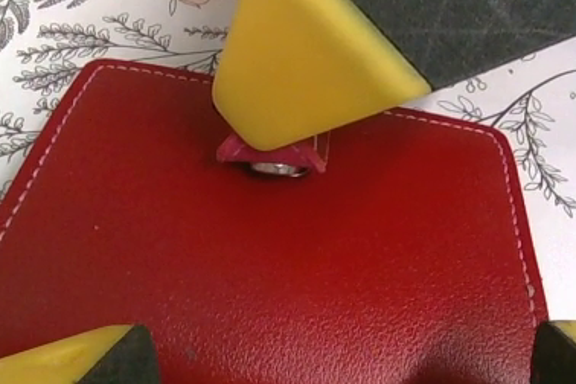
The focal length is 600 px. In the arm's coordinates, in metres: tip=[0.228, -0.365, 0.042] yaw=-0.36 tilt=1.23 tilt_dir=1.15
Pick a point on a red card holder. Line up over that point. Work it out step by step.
Red card holder: pixel (299, 284)
Spot straight below the gripper: (334, 380)
Gap right in the picture ≈ -0.006 m
Gap up in the picture ≈ 0.017 m
Picture right, in the arm's axes = (cos(yaw), sin(yaw)) = (cos(-0.36), sin(-0.36)) = (0.936, -0.352)
Picture up, in the arm's axes = (-sin(yaw), cos(yaw)) = (0.352, 0.936)
Move = gap right × picture right + gap up × picture up = -0.006 × (0.936, -0.352) + 0.017 × (0.352, 0.936) = (0.000, 0.018) m
Target = tip + move = (0.228, -0.365) + (0.000, 0.018) = (0.228, -0.347) m
Length of the move = √(0.000² + 0.018²) = 0.018 m
Already lined up (within 0.02 m)? 0.018 < 0.02, so yes
